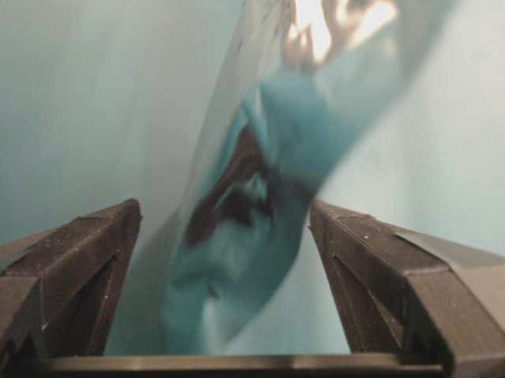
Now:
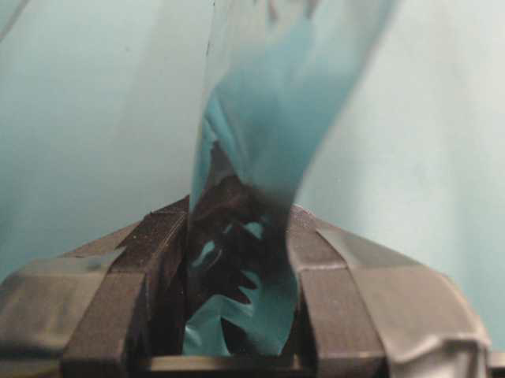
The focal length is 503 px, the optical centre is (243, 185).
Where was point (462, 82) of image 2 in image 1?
[424, 117]
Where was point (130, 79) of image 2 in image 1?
[122, 106]
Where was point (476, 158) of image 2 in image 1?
[435, 184]
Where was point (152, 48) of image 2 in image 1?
[143, 79]
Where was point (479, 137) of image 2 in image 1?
[438, 165]
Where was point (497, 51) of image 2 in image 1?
[456, 90]
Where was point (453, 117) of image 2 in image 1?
[414, 148]
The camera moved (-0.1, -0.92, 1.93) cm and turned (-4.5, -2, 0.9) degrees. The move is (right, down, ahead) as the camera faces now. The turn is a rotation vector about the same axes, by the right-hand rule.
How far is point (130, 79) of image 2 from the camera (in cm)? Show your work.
Match in image 1: (122, 106)
Lens distortion: small
With the camera's turn undone = (122, 106) rotated by (4.5, 2, -0.9) degrees = (137, 68)
Disparity in y = 68 - 79 = -11 px
Pixels from centre = 68 - 185 = -117 px
Depth = (focal length * move down - pixels from centre * move ahead) / disparity = (503 * (-0.92) - (-117) * 1.93) / (-11) = (-462.76 - (-225.81)) / (-11) = -236.95 / (-11) = 21.5 cm
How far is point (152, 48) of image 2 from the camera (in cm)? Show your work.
Match in image 1: (143, 79)
Lens distortion: small
With the camera's turn undone = (143, 79) rotated by (4.5, 2, -0.9) degrees = (157, 39)
Disparity in y = 39 - 48 = -9 px, too small to triangulate
Depth by eye ≈ 22.2 cm
